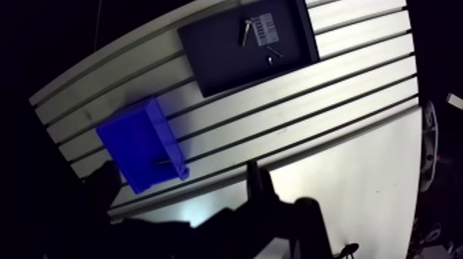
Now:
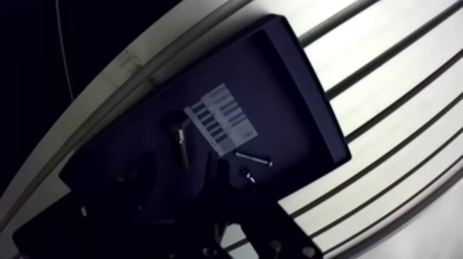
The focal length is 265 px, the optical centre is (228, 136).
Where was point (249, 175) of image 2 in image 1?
[270, 59]
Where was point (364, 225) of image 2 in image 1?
[324, 127]
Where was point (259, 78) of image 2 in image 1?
[285, 15]
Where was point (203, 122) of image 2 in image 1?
[257, 27]
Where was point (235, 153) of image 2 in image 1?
[266, 46]
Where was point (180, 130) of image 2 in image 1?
[248, 24]
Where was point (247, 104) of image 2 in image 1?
[277, 25]
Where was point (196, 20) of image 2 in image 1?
out of view
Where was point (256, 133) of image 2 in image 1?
[278, 39]
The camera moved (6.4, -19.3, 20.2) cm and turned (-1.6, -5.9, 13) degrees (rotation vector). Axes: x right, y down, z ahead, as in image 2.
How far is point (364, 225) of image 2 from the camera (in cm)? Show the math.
In image 1: (324, 127)
Lens distortion: too large to triangulate
Estimated depth ≈ 28.6 cm
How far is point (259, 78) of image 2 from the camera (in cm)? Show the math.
In image 1: (285, 15)
Lens distortion: too large to triangulate
Estimated depth ≈ 18.5 cm
